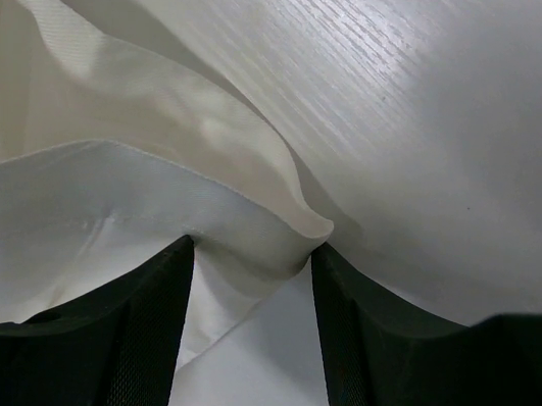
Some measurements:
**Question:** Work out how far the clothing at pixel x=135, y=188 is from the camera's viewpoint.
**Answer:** 13.9 centimetres.

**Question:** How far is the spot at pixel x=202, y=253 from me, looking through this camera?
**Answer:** 14.8 centimetres.

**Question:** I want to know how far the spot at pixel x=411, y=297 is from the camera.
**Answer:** 14.0 centimetres.

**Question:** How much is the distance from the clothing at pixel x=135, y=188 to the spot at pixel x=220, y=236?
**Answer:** 3.4 centimetres.

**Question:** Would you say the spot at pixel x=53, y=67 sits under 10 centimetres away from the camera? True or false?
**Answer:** False.

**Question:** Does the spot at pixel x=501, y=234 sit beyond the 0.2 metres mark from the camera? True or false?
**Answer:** False.

